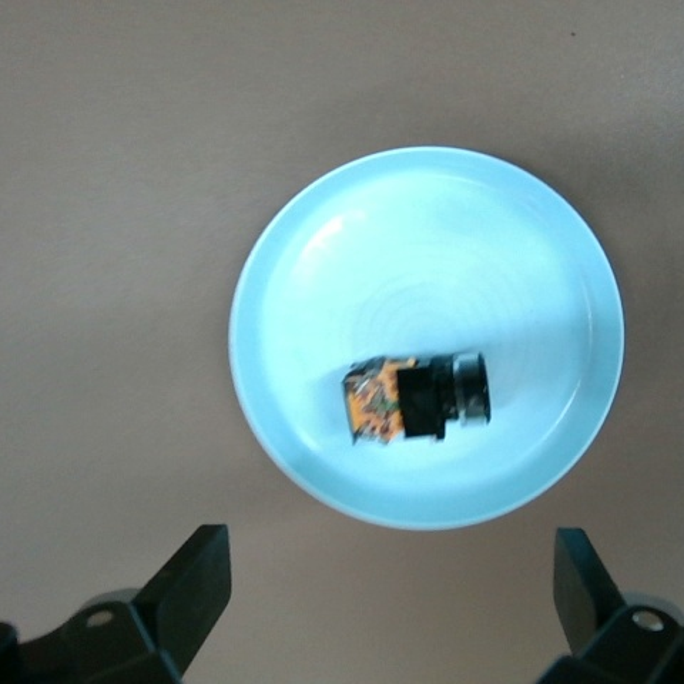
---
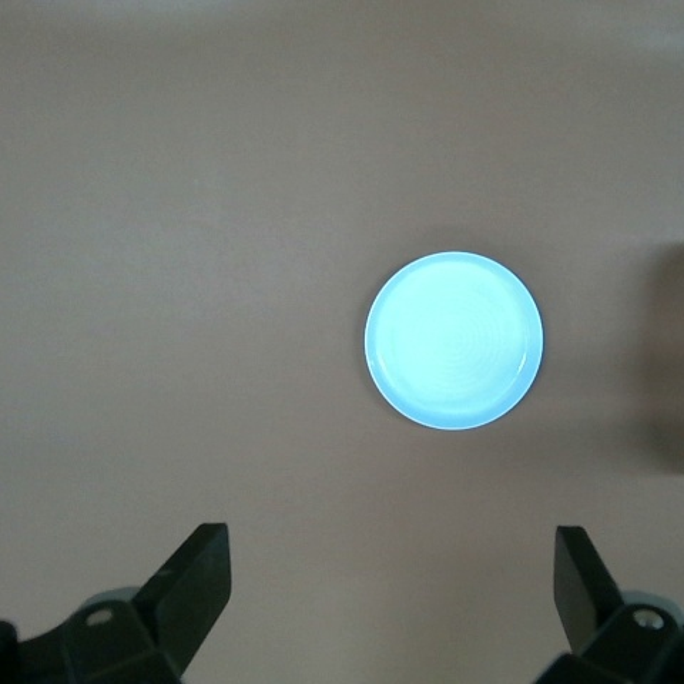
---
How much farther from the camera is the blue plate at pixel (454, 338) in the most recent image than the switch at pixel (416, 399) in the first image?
33.7 cm
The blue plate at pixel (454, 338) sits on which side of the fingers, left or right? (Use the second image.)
Right
